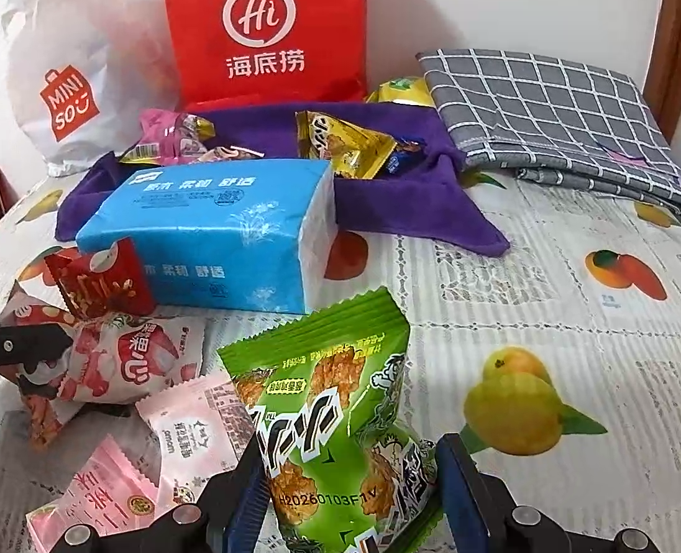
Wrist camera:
> Are the camera and the green snack packet at (343, 456) separated by more than 4 inches?
A: No B: Yes
A
> dist the folded grey checked cloth at (555, 114) to the green snack packet at (343, 456)?
A: 34.0 inches B: 111.5 inches C: 61.6 inches D: 18.8 inches
D
> how far is point (656, 235) from point (49, 311) in real life
A: 19.3 inches B: 39.9 inches
A
> For this image, determine the depth of the folded grey checked cloth at (555, 114).
A: 6.6 inches B: 23.4 inches C: 15.4 inches D: 10.1 inches
C
> Let me check the distance from point (529, 346) to point (358, 534).
A: 6.2 inches B: 12.8 inches C: 3.0 inches
A
